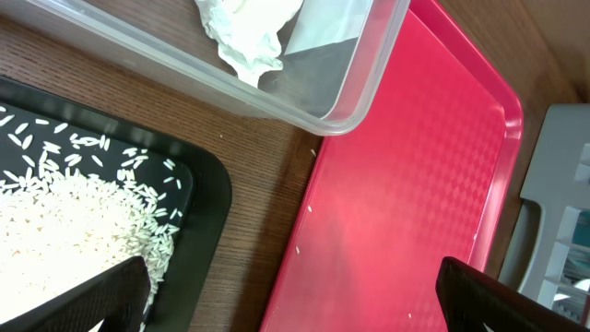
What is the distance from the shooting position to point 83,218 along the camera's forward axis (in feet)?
0.50

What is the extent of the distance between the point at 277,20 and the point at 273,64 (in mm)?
24

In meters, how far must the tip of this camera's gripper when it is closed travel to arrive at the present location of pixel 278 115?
0.05

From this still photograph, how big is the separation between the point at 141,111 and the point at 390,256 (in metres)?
0.25

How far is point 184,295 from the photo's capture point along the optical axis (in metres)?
0.16

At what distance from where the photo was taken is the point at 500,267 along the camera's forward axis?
431mm

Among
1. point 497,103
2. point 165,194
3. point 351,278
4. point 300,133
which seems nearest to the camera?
point 165,194

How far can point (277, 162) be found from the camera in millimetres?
216

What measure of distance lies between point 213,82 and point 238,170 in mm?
120

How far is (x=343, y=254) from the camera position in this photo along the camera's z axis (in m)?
0.26

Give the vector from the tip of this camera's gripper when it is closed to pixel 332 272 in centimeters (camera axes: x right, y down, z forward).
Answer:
(3.2, 5.6, 15.7)

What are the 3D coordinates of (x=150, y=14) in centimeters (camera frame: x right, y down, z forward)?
(-7.9, -8.4, 16.2)

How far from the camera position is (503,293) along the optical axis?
0.224ft

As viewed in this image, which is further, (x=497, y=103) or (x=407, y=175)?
(x=497, y=103)

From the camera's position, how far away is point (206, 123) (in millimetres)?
186

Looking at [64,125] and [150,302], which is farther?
[150,302]

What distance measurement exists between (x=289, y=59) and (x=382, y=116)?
11.9 centimetres

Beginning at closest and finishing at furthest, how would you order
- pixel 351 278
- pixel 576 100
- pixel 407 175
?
1. pixel 351 278
2. pixel 407 175
3. pixel 576 100

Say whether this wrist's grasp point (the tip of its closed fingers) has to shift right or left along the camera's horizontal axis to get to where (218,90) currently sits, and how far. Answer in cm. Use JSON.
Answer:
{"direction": "left", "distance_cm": 2.2}

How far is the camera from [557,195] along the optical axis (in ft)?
1.33

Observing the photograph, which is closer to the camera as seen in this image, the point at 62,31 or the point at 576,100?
the point at 62,31

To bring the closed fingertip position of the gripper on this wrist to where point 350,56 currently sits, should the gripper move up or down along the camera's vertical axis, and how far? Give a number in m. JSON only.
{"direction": "up", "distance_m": 0.083}

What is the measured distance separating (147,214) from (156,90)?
0.231 feet

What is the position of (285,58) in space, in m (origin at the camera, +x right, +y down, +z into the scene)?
(-0.006, -0.066, 0.182)

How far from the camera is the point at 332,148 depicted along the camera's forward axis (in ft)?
0.78

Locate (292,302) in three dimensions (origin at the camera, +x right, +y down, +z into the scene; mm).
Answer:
(-2, 107, 234)

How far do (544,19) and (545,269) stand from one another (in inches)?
13.13
